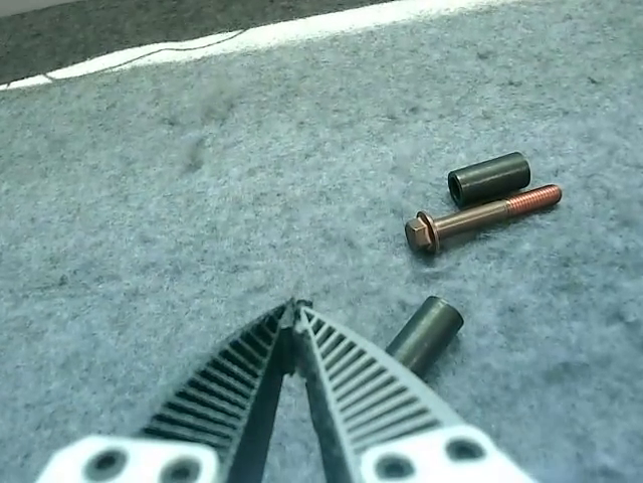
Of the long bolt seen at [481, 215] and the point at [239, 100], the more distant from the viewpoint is the point at [239, 100].
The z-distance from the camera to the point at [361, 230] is 22.5 cm.
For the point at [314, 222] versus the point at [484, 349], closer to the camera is the point at [484, 349].
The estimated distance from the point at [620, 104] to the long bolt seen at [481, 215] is 11.2 cm.
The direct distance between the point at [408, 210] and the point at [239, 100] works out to 14.0 cm.
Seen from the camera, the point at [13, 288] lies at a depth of 24.0 cm.
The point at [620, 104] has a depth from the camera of 24.3 cm.
